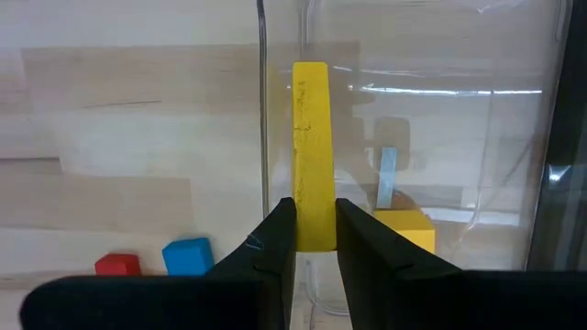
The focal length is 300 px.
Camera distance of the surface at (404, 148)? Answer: 18.9 centimeters, roughly.
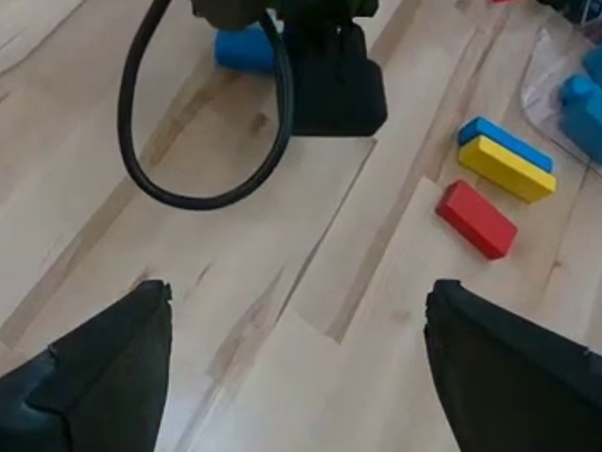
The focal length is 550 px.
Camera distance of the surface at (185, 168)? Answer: 36.0 centimeters, roughly.
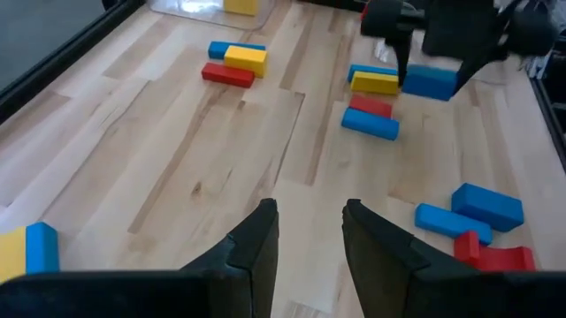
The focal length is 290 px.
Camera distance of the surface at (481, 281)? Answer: 4.0 centimeters, roughly.
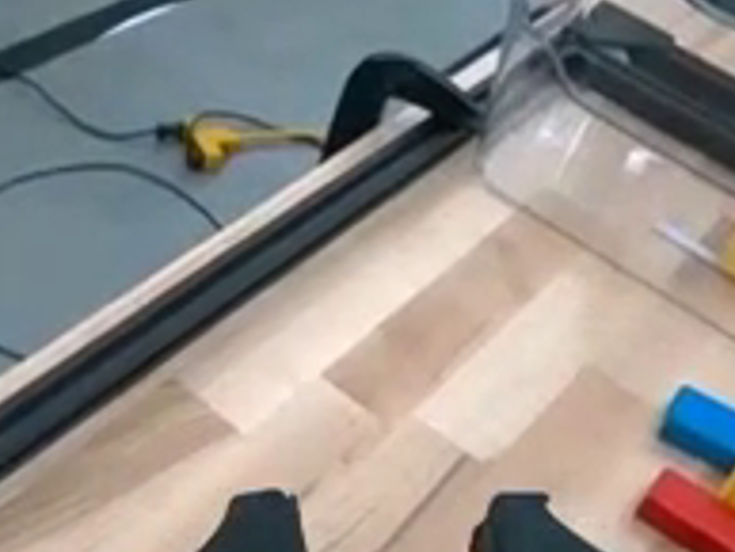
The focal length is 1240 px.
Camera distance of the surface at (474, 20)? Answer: 263.4 centimeters, roughly.
